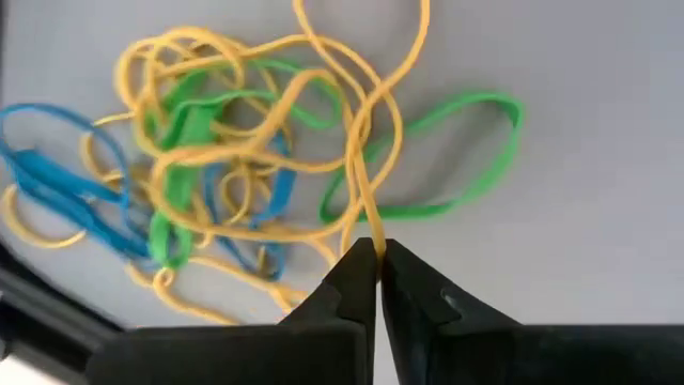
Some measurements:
the surface at column 221, row 174 depth (from camera):
13.5cm
distance camera to the surface at column 580, row 213:
12.3cm
range the surface at column 198, row 246 to the surface at column 221, row 174:
3.8cm
measured depth of the surface at column 198, row 246:
15.1cm
